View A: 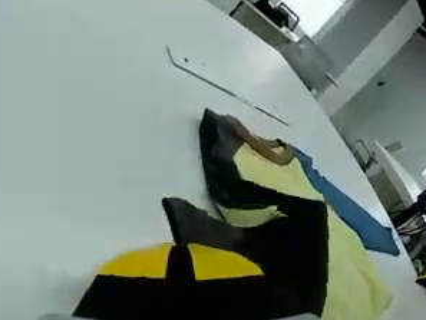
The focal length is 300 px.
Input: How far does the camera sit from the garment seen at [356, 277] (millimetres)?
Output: 350
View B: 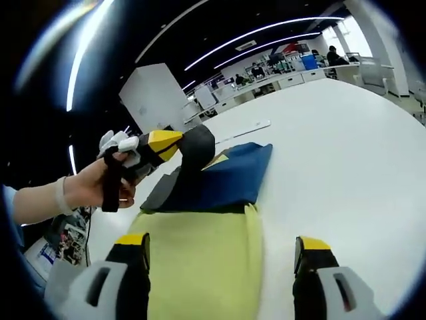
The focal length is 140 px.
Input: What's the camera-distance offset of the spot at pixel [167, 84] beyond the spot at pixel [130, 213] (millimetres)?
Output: 2172
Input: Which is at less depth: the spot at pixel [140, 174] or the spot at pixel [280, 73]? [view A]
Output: spot at pixel [140, 174]
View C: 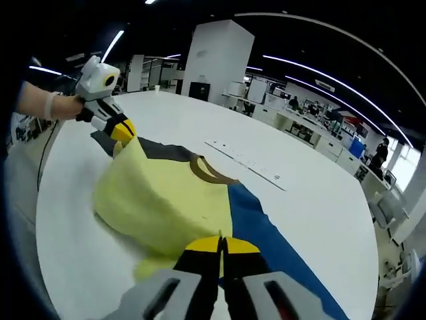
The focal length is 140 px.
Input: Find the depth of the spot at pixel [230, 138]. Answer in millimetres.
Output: 517
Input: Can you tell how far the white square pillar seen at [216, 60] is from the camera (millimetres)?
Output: 2092
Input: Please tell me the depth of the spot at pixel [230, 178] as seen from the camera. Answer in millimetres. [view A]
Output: 282
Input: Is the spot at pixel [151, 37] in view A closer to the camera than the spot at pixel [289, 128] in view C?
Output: yes
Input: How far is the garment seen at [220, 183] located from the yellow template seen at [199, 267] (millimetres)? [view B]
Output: 140
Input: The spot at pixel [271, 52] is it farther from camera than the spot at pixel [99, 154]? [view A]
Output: yes
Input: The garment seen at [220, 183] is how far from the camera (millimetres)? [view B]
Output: 240
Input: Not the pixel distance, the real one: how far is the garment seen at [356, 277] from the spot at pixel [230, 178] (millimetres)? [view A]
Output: 237
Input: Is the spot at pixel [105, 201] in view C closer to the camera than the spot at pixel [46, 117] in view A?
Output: yes
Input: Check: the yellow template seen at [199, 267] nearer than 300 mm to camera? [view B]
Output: yes
